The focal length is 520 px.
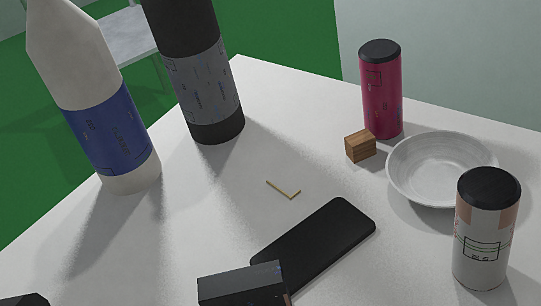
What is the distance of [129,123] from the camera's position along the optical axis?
68.4 cm

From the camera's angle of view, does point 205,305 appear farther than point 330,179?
No

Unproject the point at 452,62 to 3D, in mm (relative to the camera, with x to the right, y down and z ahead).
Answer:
(384, -192, 1106)

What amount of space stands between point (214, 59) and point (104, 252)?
29.0 centimetres

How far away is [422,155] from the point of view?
678 millimetres

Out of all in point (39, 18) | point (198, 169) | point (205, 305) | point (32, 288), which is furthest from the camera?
point (198, 169)

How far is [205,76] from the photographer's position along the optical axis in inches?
27.88

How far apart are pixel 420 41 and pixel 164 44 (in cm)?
64.4

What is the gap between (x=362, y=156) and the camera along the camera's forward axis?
700 mm

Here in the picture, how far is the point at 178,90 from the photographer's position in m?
0.733

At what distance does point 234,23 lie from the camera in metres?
2.896

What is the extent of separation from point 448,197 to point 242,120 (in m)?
0.325

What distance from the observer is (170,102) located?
8.019 ft

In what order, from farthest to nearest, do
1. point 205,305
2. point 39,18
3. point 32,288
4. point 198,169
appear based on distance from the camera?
point 198,169, point 32,288, point 39,18, point 205,305

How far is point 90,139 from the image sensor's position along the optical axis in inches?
26.45

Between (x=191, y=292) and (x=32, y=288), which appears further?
(x=32, y=288)

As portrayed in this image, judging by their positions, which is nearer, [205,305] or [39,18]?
[205,305]

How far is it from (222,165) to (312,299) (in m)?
0.258

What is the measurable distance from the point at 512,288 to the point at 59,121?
235.2 cm

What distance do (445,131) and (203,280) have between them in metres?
0.363

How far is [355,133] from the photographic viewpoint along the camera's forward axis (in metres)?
0.700

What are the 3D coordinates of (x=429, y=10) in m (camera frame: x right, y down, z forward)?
(0.322, -0.289, 1.061)

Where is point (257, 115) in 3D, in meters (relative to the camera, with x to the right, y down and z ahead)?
(-0.021, -0.060, 0.821)
